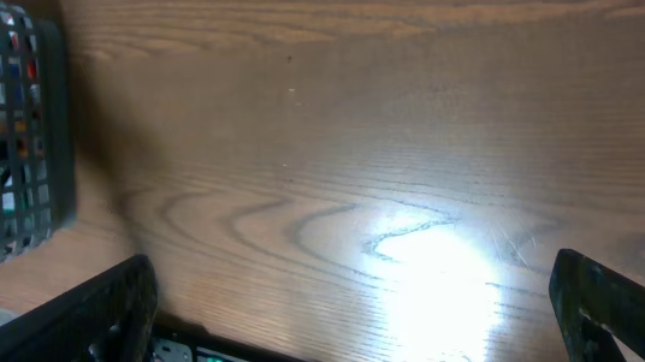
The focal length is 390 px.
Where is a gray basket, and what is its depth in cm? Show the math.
Position in the image: (19, 182)
Edges: (19, 7), (19, 254)
Size in the image = 254 - 7 = 247 px
Real size ≈ 34.7 cm
Depth = focal length * real size / size in the image = 390 * 34.7 / 247 = 54.8 cm
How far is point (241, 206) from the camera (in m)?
0.49
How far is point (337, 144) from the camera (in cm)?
42.7
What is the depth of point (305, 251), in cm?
45.8
